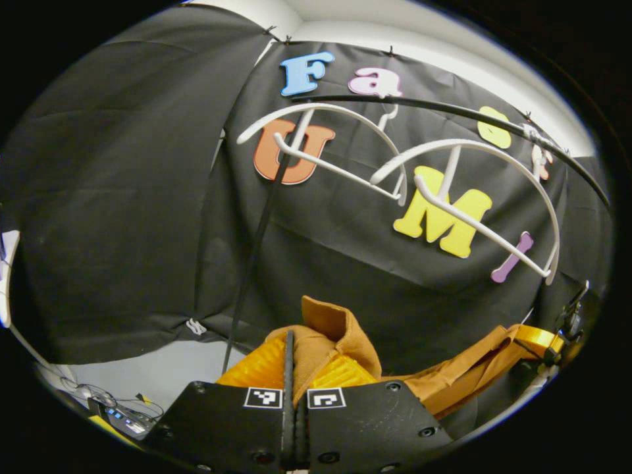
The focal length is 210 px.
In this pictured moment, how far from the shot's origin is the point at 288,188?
0.764 metres

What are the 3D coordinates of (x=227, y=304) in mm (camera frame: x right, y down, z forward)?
(-451, 393, 976)

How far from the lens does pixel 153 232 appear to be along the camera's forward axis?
639 millimetres

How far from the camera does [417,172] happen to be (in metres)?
0.638

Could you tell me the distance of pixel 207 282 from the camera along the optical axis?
36.19 inches

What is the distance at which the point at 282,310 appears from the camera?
0.882 meters

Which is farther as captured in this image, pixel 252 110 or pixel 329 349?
pixel 252 110

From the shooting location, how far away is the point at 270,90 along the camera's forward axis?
69.7cm

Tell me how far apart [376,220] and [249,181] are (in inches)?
20.34

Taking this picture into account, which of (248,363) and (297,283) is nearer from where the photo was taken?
(248,363)

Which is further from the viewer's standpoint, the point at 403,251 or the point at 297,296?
the point at 297,296

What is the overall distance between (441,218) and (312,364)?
2.346 feet

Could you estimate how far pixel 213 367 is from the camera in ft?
2.666

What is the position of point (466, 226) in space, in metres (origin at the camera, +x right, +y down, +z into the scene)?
(0.535, -0.047, 0.614)

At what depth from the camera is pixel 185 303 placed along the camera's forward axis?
879 millimetres

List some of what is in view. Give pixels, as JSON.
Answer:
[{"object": "brown garment", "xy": [349, 329]}, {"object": "rail", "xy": [473, 114]}]

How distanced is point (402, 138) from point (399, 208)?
0.295 m

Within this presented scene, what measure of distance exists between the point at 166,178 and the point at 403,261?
0.918 meters
